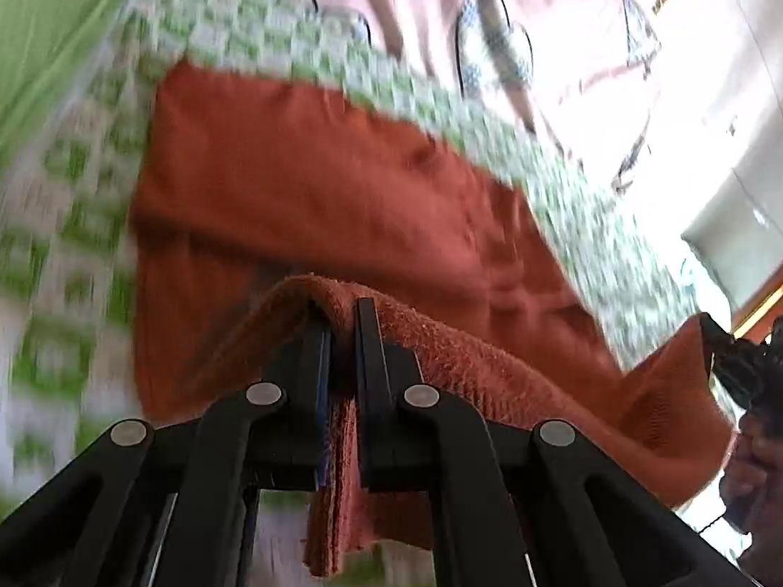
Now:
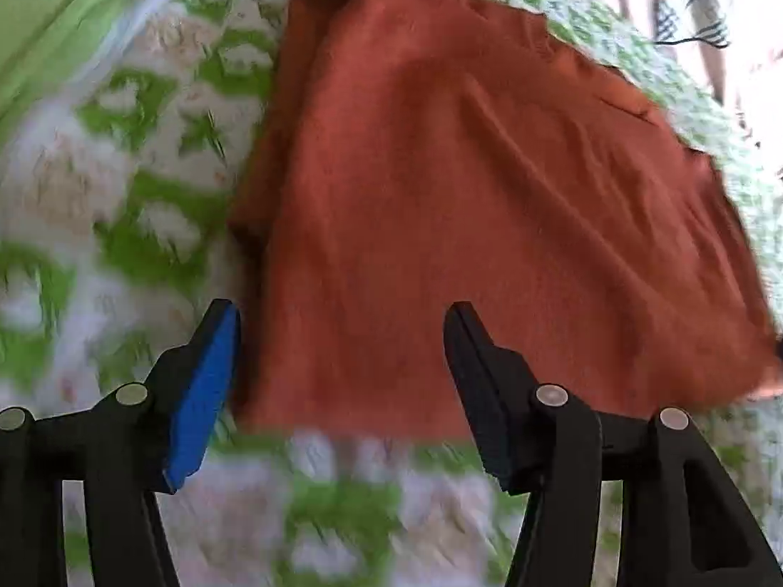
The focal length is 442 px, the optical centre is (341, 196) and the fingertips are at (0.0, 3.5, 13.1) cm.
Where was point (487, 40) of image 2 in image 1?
[290, 112]
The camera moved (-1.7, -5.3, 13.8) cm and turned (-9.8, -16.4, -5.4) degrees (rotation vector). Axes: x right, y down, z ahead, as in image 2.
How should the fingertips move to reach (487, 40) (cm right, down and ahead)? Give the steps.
Same point in image 1: (290, 112)
Lens distortion: too large to triangulate
Depth by eye ≈ 27.7 cm
Right of the camera ≈ 9.9 cm
Down from the camera ≈ -10.7 cm
From the fingertips = (right, down, depth) - fingertips = (9.9, -10.7, 27.7) - (0.0, 3.5, 13.1) = (9.9, -14.2, 14.6) cm
Would the fingertips close on that exact spot? no
